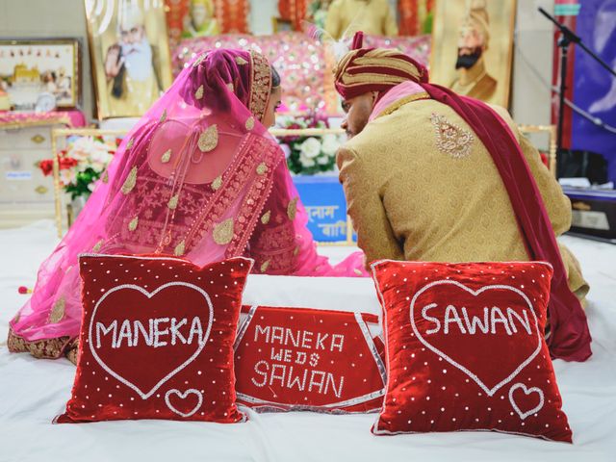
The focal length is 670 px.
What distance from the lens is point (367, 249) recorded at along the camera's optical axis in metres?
1.89

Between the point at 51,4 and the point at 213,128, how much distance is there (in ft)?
16.1

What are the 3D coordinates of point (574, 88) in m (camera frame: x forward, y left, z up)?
(5.83, -2.31, 1.24)

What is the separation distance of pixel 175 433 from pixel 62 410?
0.32 m

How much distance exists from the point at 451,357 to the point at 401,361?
0.35 ft

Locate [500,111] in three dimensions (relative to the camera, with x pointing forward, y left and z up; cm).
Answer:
(205, -59, 36)

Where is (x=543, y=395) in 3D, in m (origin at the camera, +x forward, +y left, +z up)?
(1.39, -0.49, -0.34)

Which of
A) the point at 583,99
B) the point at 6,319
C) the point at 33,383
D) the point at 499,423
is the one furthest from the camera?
the point at 583,99

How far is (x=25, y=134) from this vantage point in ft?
18.5

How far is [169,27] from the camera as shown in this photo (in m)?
6.30

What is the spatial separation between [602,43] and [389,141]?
4532 mm

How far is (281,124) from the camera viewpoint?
438cm

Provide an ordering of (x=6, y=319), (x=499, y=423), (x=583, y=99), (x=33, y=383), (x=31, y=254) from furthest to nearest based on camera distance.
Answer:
(x=583, y=99)
(x=31, y=254)
(x=6, y=319)
(x=33, y=383)
(x=499, y=423)

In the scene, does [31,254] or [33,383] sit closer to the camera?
[33,383]

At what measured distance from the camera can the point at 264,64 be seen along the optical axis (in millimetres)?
2279

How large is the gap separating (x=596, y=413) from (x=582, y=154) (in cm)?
446

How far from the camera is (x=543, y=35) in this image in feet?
20.4

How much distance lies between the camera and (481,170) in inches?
71.9

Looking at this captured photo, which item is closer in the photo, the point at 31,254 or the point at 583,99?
the point at 31,254

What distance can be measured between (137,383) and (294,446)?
372 millimetres

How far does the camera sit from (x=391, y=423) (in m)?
1.39

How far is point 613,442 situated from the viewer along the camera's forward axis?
4.55 ft
